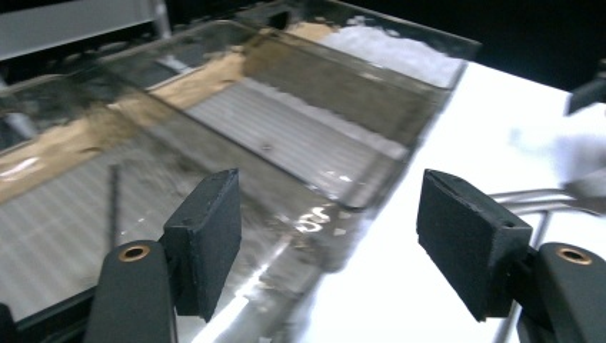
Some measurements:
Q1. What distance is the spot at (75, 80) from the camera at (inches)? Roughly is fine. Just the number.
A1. 10

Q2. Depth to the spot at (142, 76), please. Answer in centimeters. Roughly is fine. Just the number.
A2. 30

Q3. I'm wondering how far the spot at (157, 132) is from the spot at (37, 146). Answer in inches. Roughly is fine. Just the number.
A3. 4

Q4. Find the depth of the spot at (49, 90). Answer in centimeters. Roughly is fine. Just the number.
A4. 24

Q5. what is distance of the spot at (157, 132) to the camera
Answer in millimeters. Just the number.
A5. 260

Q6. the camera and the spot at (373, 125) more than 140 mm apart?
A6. yes

